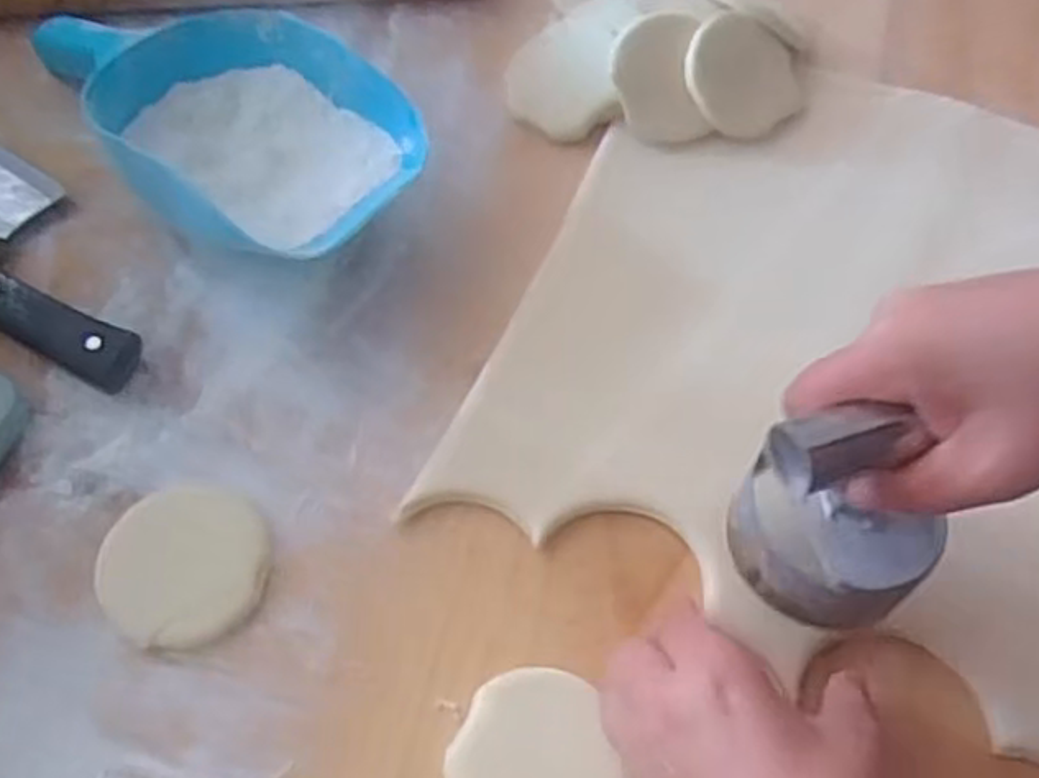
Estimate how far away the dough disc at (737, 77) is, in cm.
57.7
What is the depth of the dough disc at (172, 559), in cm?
46.2
